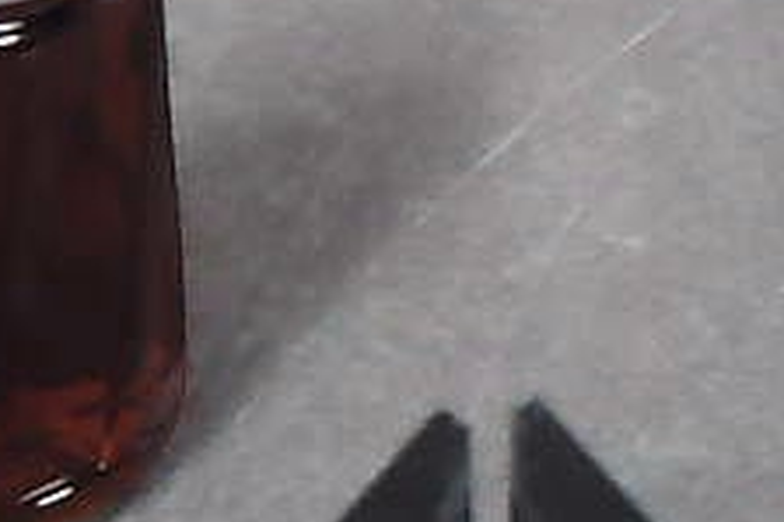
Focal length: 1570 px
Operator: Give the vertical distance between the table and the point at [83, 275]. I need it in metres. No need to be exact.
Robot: 0.05 metres
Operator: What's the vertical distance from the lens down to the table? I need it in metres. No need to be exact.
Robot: 0.21 metres
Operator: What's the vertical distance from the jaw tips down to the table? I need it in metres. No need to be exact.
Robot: 0.11 metres
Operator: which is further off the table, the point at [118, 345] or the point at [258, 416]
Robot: the point at [118, 345]
